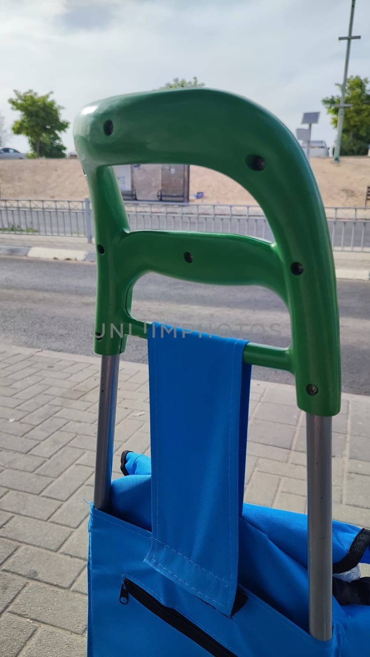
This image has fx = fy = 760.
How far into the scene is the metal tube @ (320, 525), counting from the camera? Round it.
21in
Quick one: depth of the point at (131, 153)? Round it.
21in
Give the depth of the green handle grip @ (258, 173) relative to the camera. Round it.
19in
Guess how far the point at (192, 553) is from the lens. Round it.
24in
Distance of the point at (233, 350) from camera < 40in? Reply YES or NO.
YES
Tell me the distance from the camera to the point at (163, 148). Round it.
20in
